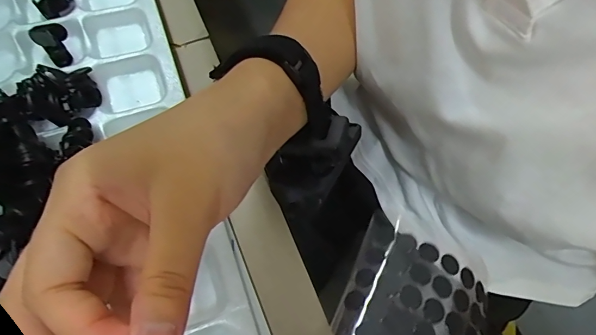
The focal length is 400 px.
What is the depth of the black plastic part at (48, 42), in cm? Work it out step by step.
Edge pixels: (34, 26), (70, 64)
True size: about 3.5 cm
Size in pixels = sqrt((70 - 34)^2 + (64 - 26)^2) = 52 px
Depth = focal length * true size / size in pixels = 400 * 3.5 / 52 = 26.9 cm
